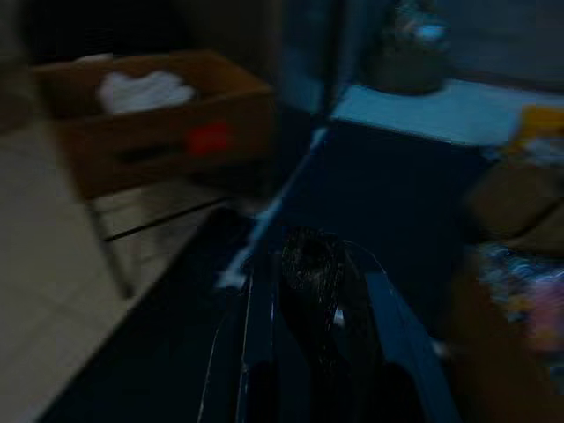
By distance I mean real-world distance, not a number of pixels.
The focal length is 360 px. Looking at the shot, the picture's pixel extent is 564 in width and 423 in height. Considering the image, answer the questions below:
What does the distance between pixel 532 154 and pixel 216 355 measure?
1327mm

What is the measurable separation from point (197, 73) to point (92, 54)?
0.27 metres

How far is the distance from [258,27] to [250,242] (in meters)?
0.65

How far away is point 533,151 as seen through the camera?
43.89 inches

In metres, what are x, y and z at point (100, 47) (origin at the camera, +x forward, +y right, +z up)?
(0.950, -0.480, 0.422)

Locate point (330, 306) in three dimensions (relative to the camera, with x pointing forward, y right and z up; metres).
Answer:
(0.088, 0.012, -0.024)

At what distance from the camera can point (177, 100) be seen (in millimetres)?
855

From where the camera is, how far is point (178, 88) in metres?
0.86

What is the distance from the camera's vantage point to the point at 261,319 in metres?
0.07

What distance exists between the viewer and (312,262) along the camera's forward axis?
94 mm

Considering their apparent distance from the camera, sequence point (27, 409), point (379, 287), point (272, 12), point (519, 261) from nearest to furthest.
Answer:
1. point (379, 287)
2. point (519, 261)
3. point (27, 409)
4. point (272, 12)

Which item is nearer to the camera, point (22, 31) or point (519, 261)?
point (519, 261)

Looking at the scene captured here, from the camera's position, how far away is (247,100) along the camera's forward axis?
2.641 ft

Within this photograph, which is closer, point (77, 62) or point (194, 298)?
point (77, 62)

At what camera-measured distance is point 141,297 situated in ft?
3.30

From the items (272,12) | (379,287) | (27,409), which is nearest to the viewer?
(379,287)

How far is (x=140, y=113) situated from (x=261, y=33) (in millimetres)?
478

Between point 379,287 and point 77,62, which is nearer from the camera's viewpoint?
point 379,287

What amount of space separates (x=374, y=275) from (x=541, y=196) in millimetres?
1197

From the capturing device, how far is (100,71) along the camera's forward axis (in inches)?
34.62

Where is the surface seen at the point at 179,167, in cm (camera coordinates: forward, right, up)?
(80.8, -22.9, 8.7)

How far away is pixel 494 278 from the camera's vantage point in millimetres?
685

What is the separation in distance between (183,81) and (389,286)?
1.02m
